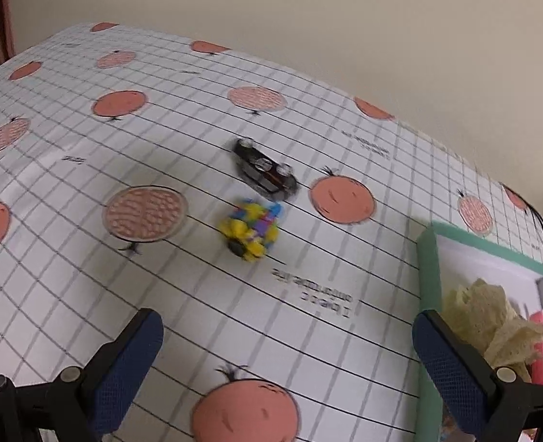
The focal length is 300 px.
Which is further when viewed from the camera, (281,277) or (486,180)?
(486,180)

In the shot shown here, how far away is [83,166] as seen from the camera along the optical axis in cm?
25.0

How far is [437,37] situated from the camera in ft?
1.066

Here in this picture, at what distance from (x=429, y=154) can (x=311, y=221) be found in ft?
0.788

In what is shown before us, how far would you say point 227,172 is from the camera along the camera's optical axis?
27.8 cm

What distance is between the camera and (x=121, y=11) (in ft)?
1.556

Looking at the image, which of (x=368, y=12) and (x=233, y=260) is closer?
(x=233, y=260)

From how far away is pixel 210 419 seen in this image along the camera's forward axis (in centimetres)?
15.6

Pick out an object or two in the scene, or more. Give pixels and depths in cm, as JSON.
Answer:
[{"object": "shallow green-rimmed tray", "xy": [425, 282], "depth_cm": 23.4}, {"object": "yellow multicoloured block toy", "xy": [251, 228], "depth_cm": 20.5}, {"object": "black toy car", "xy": [264, 169], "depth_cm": 25.0}, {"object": "gridded tablecloth", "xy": [61, 282], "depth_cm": 18.4}]

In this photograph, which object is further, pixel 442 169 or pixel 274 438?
pixel 442 169

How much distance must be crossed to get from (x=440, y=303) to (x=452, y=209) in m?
0.167

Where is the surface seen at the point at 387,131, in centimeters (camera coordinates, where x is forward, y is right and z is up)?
(38.1, 16.1, 12.7)

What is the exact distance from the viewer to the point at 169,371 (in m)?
0.169

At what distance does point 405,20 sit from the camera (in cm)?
33.0

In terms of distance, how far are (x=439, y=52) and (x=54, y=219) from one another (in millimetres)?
523

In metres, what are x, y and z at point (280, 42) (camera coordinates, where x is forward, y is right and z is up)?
(0.427, 0.012, 0.296)

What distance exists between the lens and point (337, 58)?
411 millimetres

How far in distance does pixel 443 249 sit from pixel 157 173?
29.3 cm
